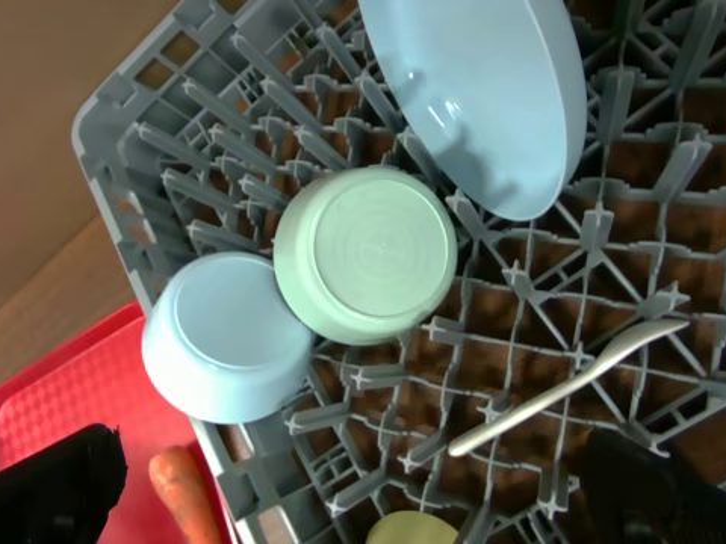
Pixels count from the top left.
Q: Check which of pixel [241, 26] and pixel [254, 366] is farther from the camera.
A: pixel [241, 26]
Q: Check which of pixel [88, 157] and pixel [563, 289] is farther from the camera.
A: pixel [88, 157]
Q: Check which of pixel [620, 445] and pixel [481, 50] is farther from the camera.
A: pixel [481, 50]
Q: What is the direct line distance between pixel [301, 460] and pixel [481, 50]? Use inches.
A: 11.9
Q: Estimate how far from the lens pixel [301, 460] is. Use inches.
A: 14.6
